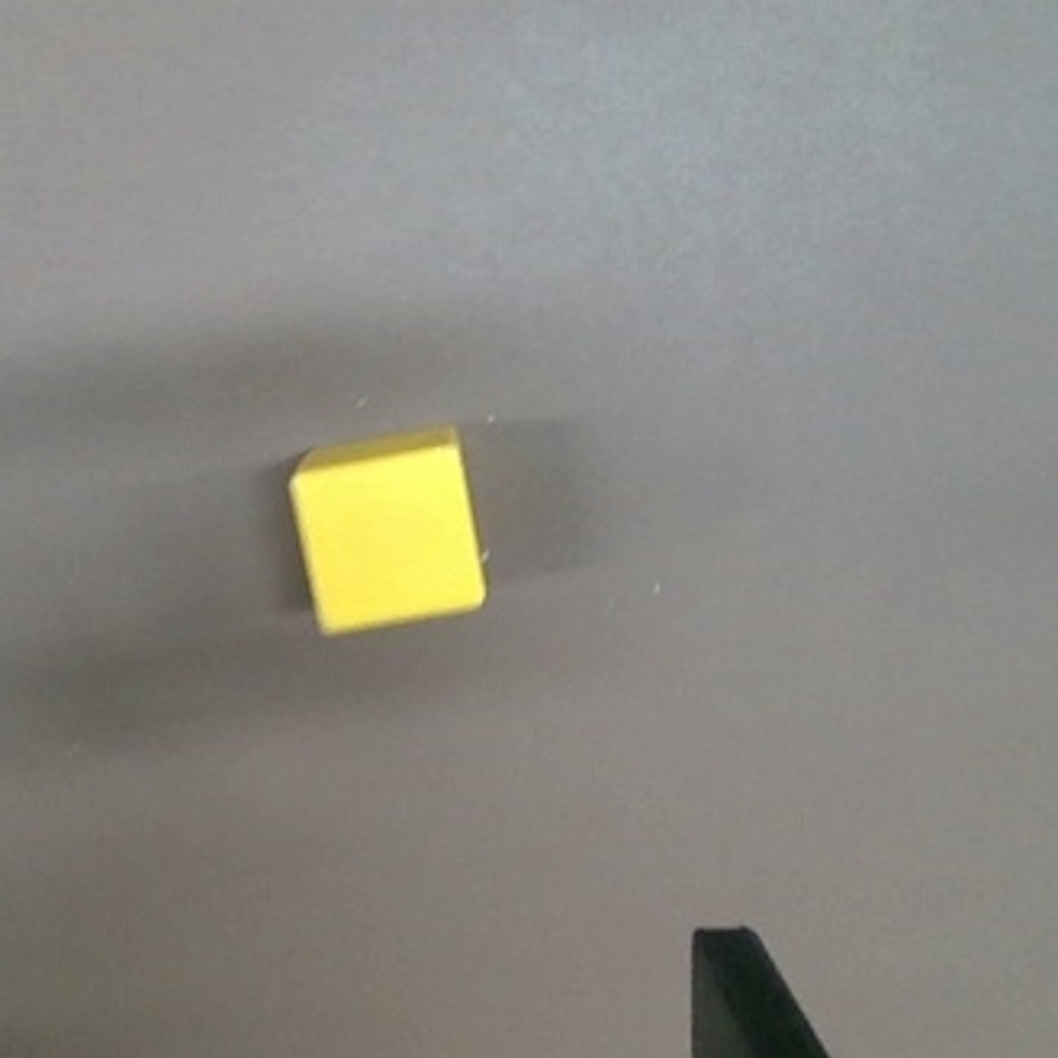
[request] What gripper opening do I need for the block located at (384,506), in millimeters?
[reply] approx. 52 mm
